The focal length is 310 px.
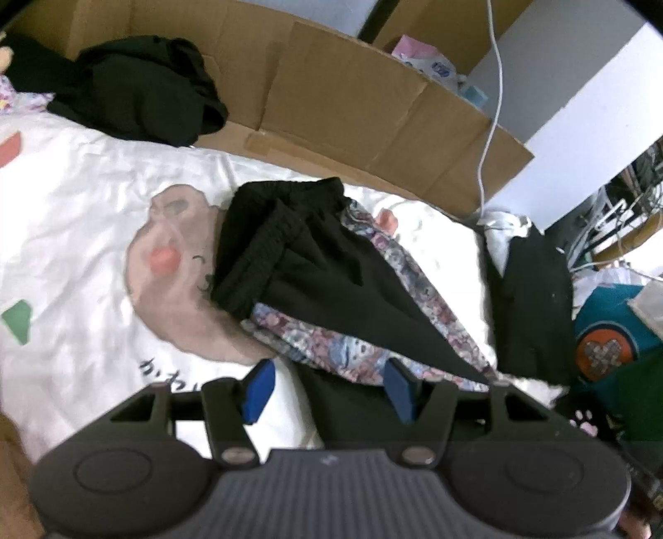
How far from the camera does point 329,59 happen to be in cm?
35.2

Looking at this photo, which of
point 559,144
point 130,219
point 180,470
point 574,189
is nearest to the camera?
point 180,470

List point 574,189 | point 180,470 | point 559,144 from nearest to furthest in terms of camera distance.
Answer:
point 180,470 < point 559,144 < point 574,189

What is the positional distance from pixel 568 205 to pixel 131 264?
790mm

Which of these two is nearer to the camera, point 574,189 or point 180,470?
point 180,470

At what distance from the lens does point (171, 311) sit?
0.905 feet

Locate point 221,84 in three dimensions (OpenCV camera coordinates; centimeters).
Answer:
(-18.3, -34.4, 40.0)

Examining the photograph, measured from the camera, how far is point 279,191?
34.3 cm

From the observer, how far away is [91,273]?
0.818 ft

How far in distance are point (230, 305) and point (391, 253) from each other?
23.8 cm

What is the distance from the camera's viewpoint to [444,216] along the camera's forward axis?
512 mm

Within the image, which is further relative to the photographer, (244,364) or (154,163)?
(154,163)

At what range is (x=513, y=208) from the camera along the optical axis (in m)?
0.542

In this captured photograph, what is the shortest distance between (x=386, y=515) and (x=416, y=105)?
49.4 cm

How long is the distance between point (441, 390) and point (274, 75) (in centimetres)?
48.8

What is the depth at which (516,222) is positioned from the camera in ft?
1.751

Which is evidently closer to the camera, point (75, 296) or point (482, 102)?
point (75, 296)

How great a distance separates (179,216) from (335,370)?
24.7 cm

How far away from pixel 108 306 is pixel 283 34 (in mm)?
422

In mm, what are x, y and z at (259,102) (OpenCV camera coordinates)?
(-120, -314, 428)

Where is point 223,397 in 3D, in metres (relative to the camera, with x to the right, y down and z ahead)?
(-0.033, 0.032, 0.085)

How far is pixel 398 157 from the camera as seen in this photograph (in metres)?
0.488

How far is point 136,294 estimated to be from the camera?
10.49 inches
